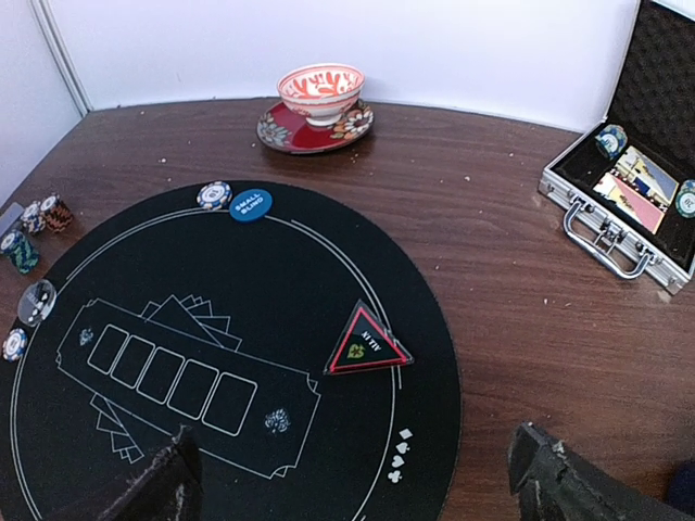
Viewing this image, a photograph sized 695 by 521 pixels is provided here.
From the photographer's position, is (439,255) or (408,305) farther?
(439,255)

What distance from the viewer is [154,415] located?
25.2 cm

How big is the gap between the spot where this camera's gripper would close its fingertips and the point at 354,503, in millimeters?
164

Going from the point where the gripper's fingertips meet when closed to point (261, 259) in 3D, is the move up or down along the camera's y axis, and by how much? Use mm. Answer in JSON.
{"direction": "up", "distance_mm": 52}

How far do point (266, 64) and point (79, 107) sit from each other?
514mm

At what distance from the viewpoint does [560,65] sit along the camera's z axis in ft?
1.394

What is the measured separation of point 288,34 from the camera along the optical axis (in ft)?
1.607

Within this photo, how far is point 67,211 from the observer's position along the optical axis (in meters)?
0.402

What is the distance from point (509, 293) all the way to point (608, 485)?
271 millimetres

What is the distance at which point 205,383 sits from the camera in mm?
270

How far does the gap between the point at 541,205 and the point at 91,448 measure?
509 mm

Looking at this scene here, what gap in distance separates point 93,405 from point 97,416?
1.1cm

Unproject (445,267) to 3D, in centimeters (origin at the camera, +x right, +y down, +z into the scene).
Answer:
(8.5, 0.9, 33.1)

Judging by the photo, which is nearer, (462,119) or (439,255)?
(439,255)

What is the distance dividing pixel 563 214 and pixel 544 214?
25 millimetres

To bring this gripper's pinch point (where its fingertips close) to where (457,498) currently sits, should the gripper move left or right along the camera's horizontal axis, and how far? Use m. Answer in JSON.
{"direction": "right", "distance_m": 0.071}

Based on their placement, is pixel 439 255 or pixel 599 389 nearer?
pixel 599 389

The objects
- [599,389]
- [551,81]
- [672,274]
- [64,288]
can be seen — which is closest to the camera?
[599,389]

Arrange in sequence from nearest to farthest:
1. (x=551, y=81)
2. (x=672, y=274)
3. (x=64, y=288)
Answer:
(x=672, y=274), (x=64, y=288), (x=551, y=81)

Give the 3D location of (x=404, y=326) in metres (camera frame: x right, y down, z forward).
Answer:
(0.042, 0.056, 0.295)

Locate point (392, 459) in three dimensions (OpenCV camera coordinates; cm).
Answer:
(2.8, 14.1, 23.0)

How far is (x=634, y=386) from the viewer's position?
9.47 inches

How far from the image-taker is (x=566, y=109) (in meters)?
0.474

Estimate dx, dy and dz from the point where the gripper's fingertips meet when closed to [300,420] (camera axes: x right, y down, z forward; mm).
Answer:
(-40, 65, 158)

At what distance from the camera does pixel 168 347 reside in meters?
0.290

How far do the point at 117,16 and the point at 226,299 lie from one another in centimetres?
60.6

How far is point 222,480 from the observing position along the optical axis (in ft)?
0.729
